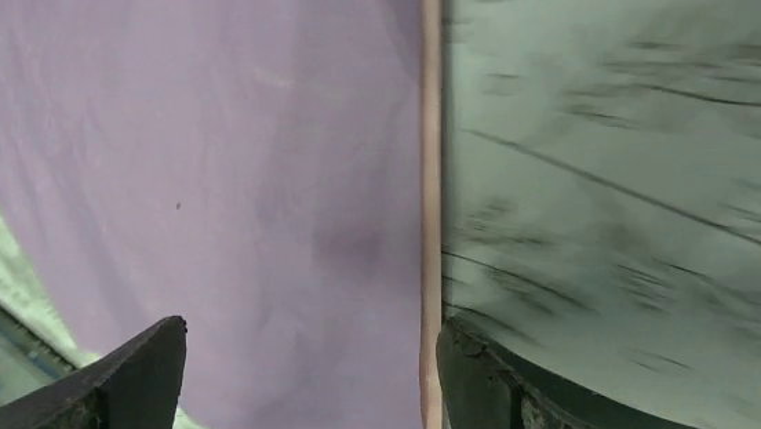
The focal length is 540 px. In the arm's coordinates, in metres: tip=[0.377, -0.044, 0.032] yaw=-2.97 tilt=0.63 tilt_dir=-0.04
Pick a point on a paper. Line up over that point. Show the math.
Paper: pixel (196, 141)
Spot straight below the gripper: (356, 279)
Error right in the picture ≈ -0.059 m
Error up in the picture ≈ 0.027 m
Picture right, in the arm's axes = (cos(yaw), sin(yaw)) = (cos(-2.97), sin(-2.97)) = (-0.985, -0.171)
Picture up, in the arm's axes = (-sin(yaw), cos(yaw)) = (0.171, -0.985)
Move = error right × picture right + error up × picture up = -0.059 × (-0.985, -0.171) + 0.027 × (0.171, -0.985) = (0.063, -0.017) m
New position = tip + move = (0.377, -0.044) + (0.063, -0.017) = (0.440, -0.061) m
Distance to move = √(0.063² + (-0.017)²) = 0.065 m
Lined up before the move (within 0.02 m)? 0.065 ≥ 0.02, so no
